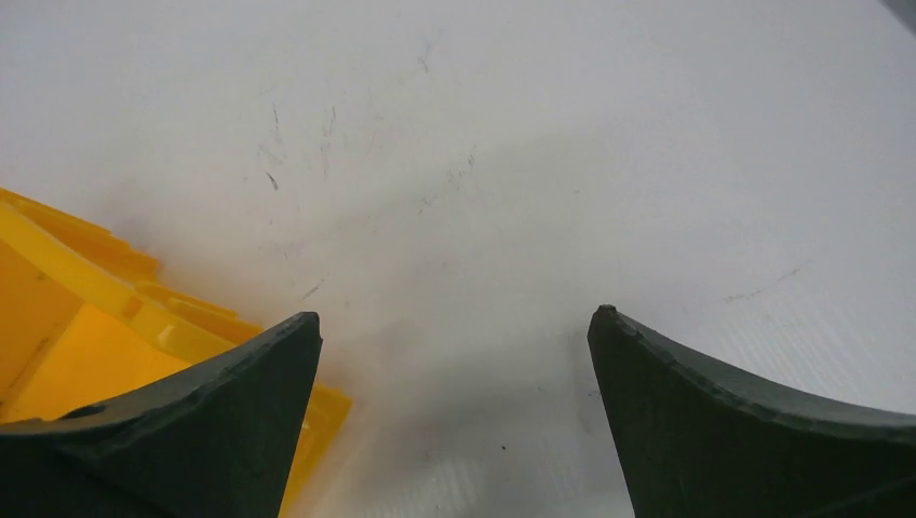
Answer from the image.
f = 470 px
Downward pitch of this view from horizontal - 66°
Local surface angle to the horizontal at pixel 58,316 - 89°
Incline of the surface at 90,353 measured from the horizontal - 3°
